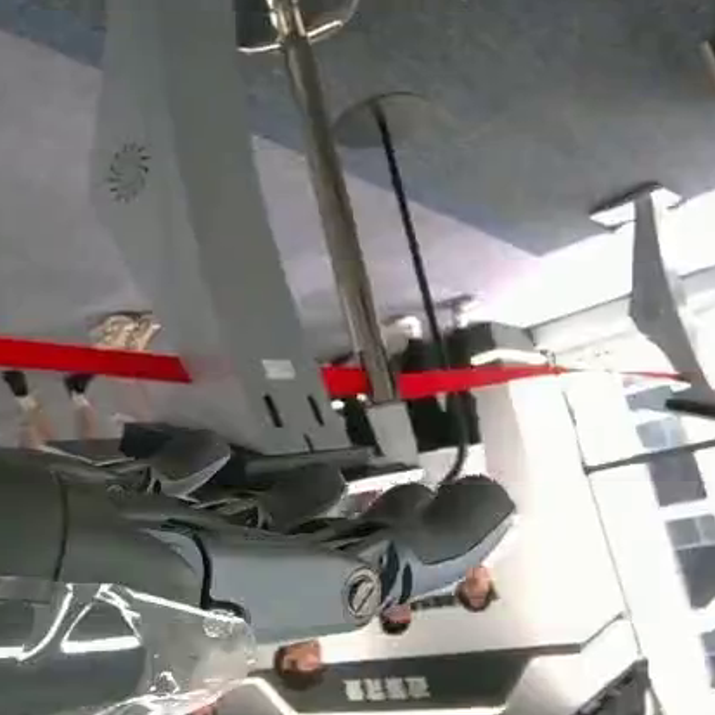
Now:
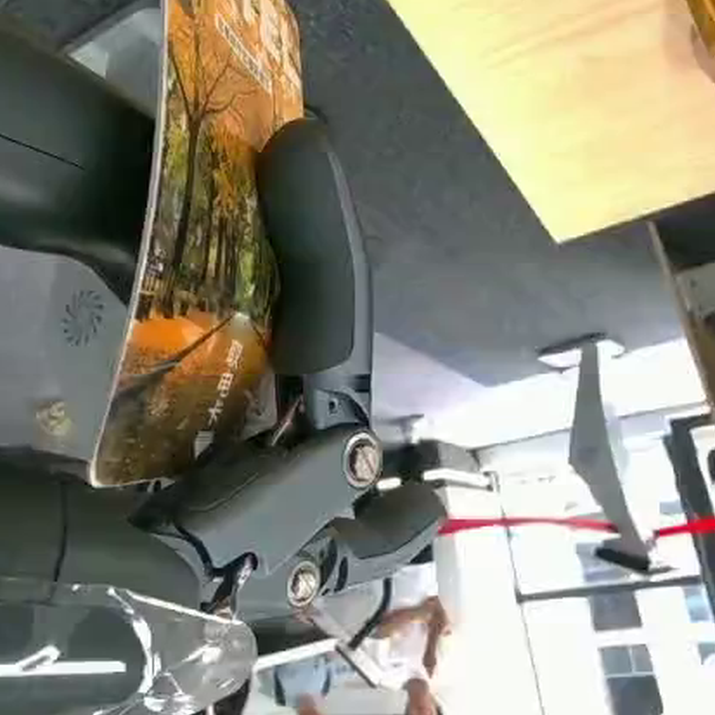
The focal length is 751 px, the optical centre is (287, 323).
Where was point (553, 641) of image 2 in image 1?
[623, 508]
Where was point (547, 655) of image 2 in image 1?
[619, 522]
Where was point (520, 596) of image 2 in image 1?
[587, 468]
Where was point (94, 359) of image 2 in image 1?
[147, 212]
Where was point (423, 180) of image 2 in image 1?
[459, 19]
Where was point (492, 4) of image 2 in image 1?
out of view
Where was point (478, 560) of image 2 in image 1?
[542, 437]
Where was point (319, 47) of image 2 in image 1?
out of view
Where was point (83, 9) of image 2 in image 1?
out of view
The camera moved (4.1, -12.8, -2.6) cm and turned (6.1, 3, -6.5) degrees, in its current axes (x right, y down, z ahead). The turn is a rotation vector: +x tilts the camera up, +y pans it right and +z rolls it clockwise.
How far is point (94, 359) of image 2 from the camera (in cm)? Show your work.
In image 1: (147, 212)
Lens distortion: small
Without the rotation = (147, 212) rotated by (-6.1, -3, 6.5) degrees = (117, 275)
Disparity in y = 275 − 359 = -84 px
Pixels from centre = 275 − 323 = -48 px
Depth = (focal length × move down − pixels from centre × move ahead) / disparity = (751 × (-12.8) − (-48) × (-2.6)) / (-84) = (-9612.8 − 124.8) / (-84) = -9737.6 / (-84) = 115.9 cm
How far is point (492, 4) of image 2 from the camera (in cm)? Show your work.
In image 1: out of view, so can't triangulate
Depth ≈ 30.8 cm
